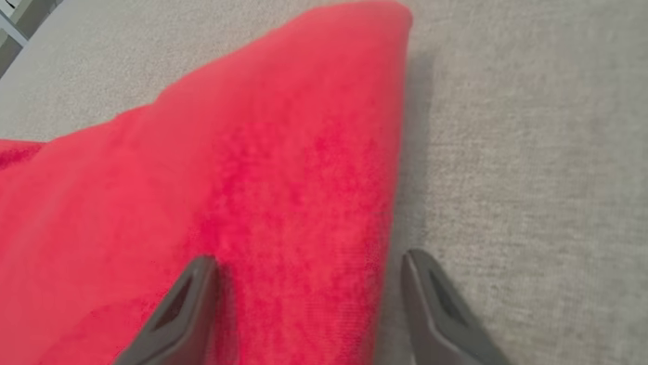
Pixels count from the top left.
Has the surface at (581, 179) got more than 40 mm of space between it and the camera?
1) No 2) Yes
2) Yes
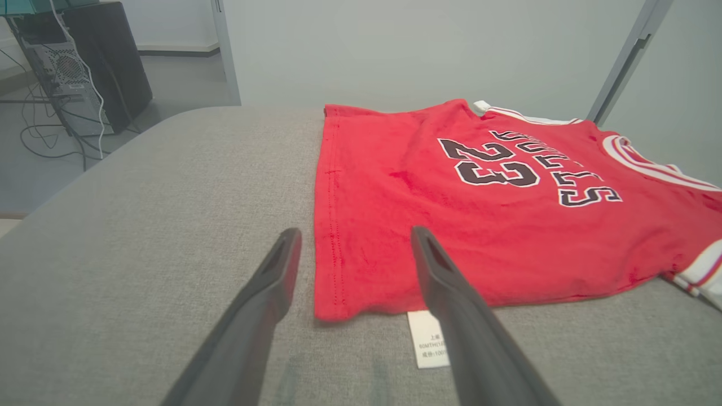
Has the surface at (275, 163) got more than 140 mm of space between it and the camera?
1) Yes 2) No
1) Yes
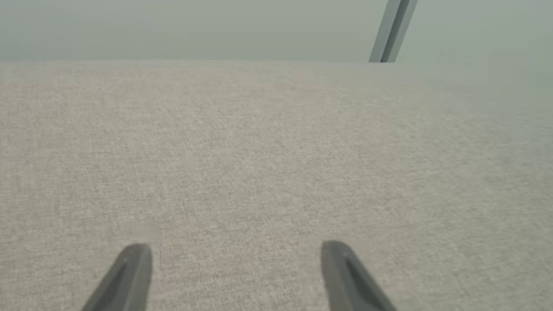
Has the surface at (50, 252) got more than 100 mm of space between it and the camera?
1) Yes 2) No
1) Yes
